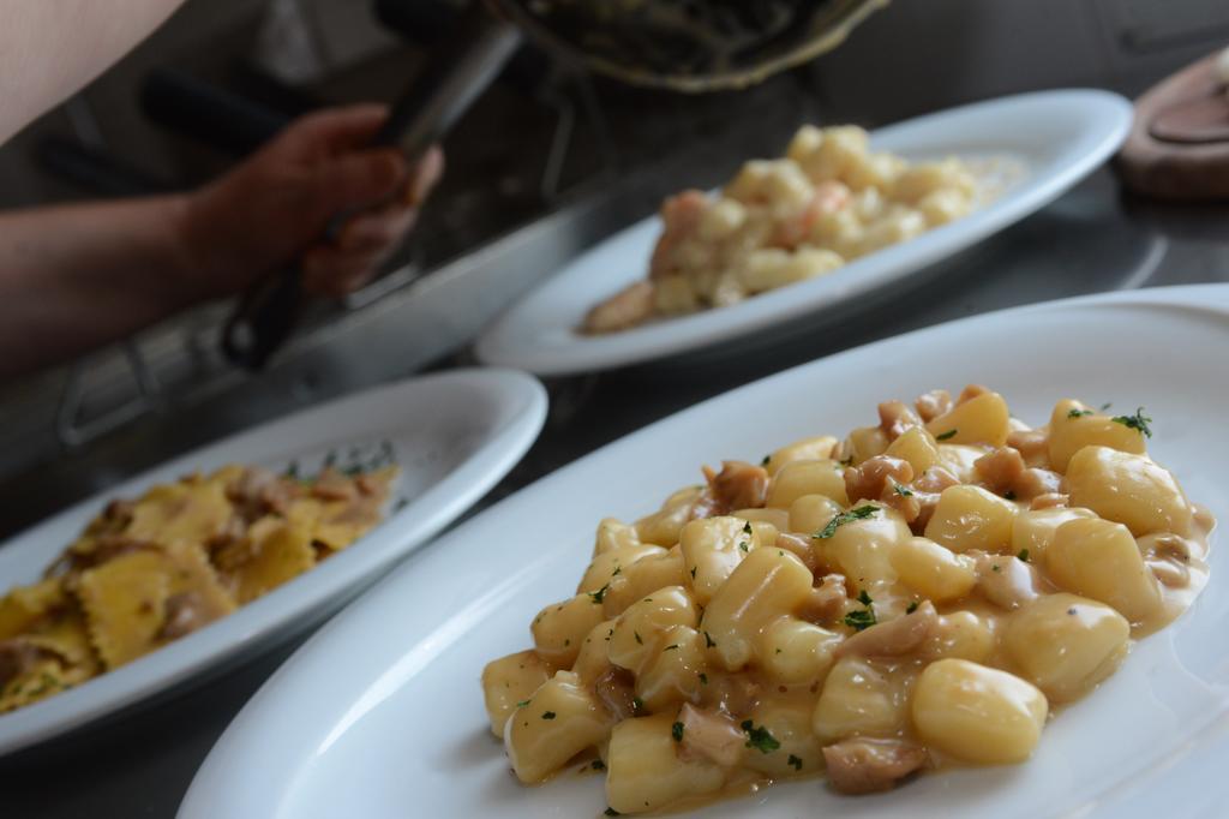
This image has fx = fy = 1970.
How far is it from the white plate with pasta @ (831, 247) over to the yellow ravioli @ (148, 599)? roughly 0.299 metres
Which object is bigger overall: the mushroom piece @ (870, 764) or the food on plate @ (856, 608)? the food on plate
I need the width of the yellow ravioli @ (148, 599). roughly 0.045 metres
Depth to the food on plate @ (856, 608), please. roughly 0.502 metres
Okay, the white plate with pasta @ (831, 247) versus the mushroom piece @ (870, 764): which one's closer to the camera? the mushroom piece
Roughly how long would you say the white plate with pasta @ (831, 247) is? roughly 0.278 metres
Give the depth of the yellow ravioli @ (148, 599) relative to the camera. roughly 0.659 metres
